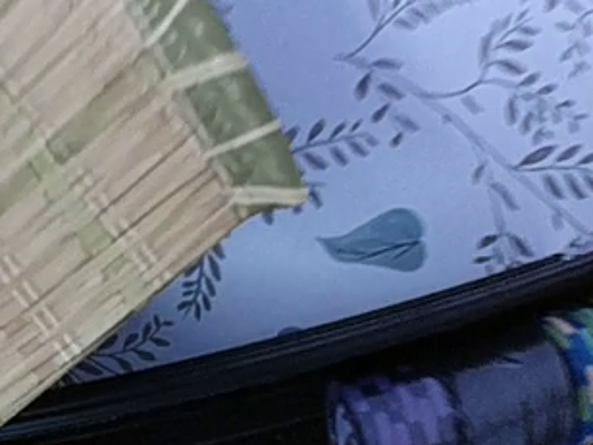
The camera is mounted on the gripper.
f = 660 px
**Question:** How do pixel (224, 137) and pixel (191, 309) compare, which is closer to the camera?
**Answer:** pixel (224, 137)

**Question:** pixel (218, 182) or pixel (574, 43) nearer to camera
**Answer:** pixel (218, 182)

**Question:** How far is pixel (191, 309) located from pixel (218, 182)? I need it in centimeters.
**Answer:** 5.2

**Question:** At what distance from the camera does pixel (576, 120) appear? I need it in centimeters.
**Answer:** 20.3

